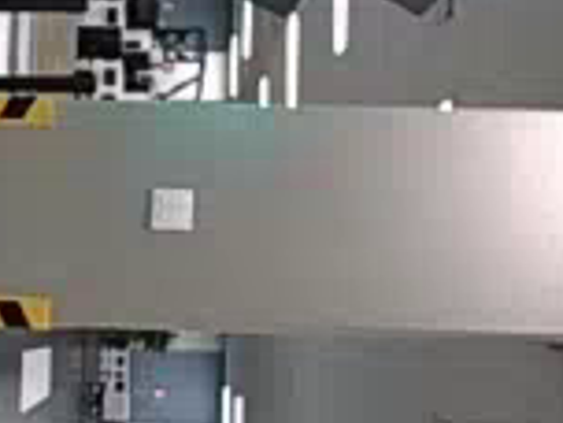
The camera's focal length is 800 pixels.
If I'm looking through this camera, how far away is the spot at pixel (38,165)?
Depth: 236.1 centimetres.
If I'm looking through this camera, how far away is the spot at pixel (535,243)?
Depth: 254.4 centimetres.
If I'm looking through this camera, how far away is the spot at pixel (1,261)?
Depth: 229.6 centimetres.
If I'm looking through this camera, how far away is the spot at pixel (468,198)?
Depth: 253.8 centimetres.
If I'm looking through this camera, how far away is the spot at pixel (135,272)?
Depth: 235.3 centimetres.
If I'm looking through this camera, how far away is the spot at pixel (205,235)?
Depth: 240.3 centimetres.
